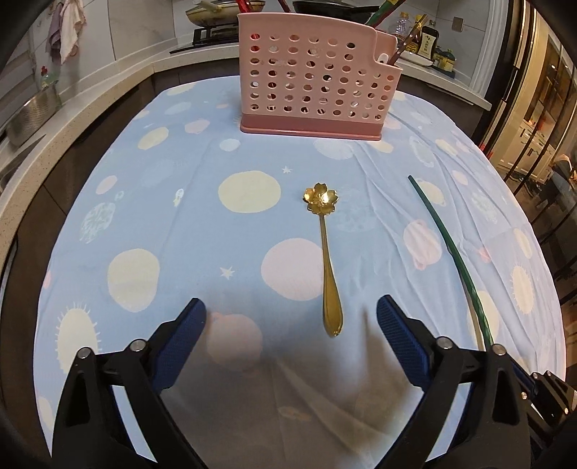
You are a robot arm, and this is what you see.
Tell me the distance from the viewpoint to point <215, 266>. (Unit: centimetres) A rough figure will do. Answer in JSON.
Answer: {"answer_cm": 14}
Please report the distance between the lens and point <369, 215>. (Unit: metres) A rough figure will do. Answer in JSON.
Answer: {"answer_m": 0.18}
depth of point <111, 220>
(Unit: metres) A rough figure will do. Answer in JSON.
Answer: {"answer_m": 0.16}
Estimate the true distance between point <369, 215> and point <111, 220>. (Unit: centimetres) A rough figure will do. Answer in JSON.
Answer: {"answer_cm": 23}
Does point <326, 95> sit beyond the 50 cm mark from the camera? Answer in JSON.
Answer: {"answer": false}
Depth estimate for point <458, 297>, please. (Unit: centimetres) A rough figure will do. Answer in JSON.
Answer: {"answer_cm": 14}
